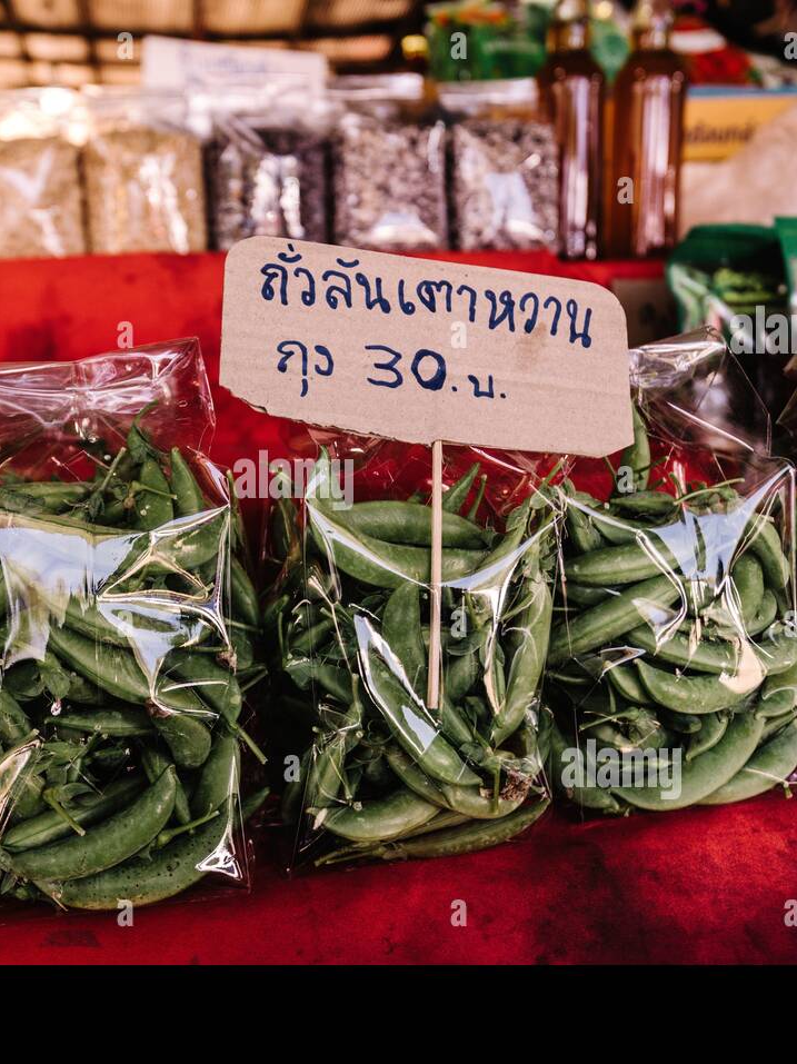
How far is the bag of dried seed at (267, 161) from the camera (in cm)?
89.2
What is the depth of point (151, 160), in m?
0.873
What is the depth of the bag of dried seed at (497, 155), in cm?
89.5
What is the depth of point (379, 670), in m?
0.479
